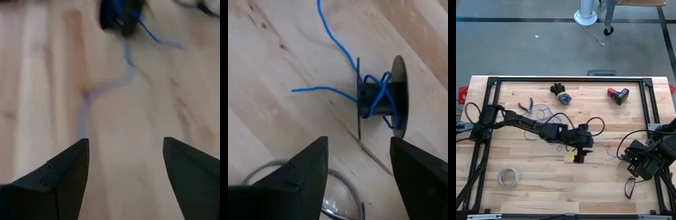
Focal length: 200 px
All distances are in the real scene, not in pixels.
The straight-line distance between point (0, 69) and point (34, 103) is 0.080 m.
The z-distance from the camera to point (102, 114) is 0.208 m.
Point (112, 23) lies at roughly 0.252 m from the camera.
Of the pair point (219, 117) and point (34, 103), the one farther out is point (34, 103).
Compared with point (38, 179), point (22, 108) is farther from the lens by 0.161 m.
